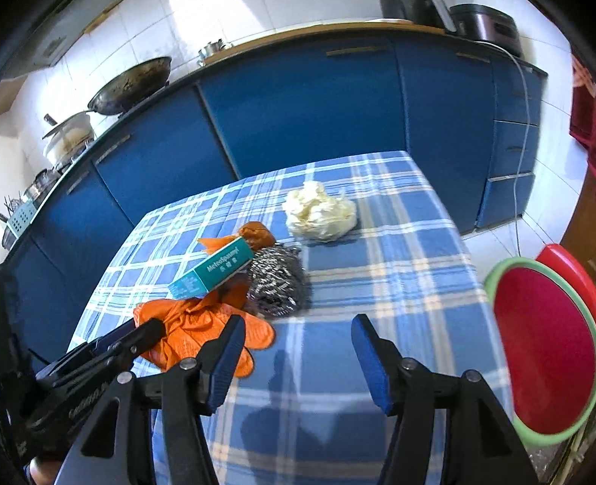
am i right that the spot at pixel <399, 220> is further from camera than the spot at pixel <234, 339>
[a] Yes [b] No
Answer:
a
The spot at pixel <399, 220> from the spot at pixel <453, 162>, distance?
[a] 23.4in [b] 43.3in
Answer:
a
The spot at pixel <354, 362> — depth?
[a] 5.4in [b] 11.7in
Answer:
a
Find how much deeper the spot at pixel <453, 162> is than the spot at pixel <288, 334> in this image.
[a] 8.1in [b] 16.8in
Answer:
b
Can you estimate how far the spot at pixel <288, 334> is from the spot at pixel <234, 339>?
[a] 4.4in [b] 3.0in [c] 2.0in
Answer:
b
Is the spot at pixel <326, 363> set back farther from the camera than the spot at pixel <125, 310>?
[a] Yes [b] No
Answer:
b
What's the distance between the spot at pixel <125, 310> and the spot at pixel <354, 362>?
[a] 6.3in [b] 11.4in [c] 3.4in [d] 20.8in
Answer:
b
